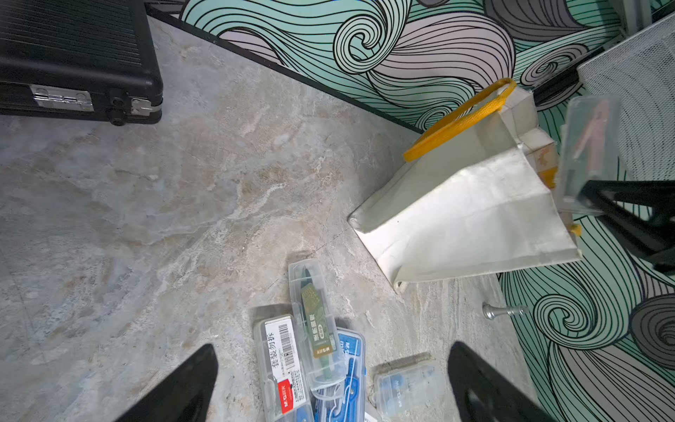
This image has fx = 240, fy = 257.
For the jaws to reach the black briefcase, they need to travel 20.6 cm left, 10.7 cm up and 16.2 cm forward.
